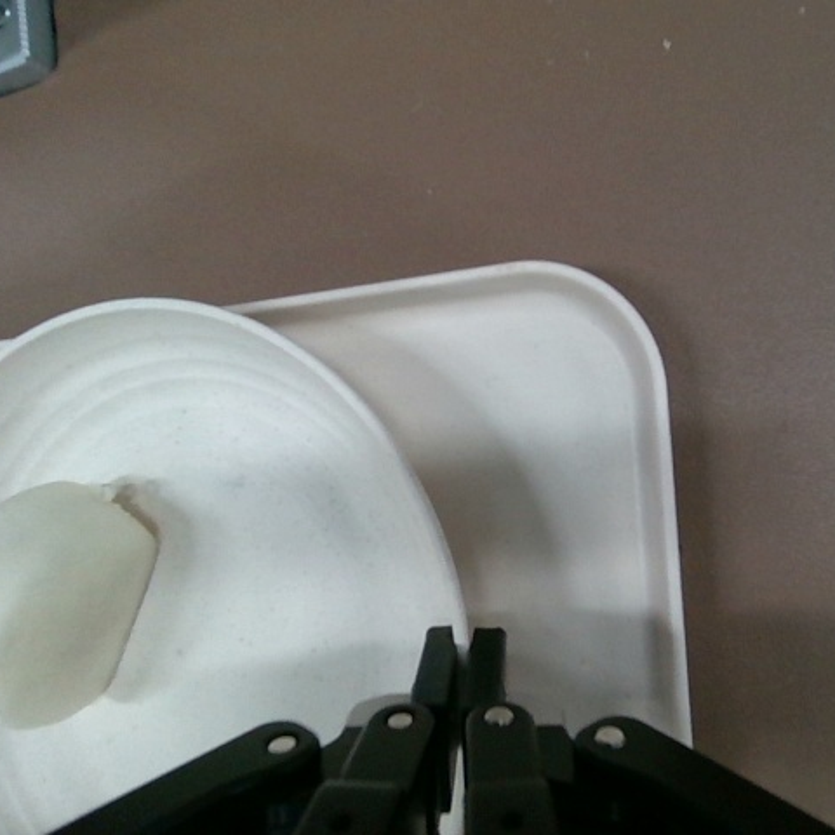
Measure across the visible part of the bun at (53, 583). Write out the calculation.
True size ≈ 6.0 cm
Edge pixels: (53, 482), (53, 724)
Size in the image = 724 - 482 = 242 px
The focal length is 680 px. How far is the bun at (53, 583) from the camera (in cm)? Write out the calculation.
Depth = focal length · true size / size in the image = 680 · 6.0 / 242 = 16.9 cm
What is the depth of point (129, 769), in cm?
19.1
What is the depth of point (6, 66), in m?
0.22
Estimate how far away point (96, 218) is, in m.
0.22
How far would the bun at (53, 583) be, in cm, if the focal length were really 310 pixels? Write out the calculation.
Depth = focal length · true size / size in the image = 310 · 6.0 / 242 = 7.7 cm
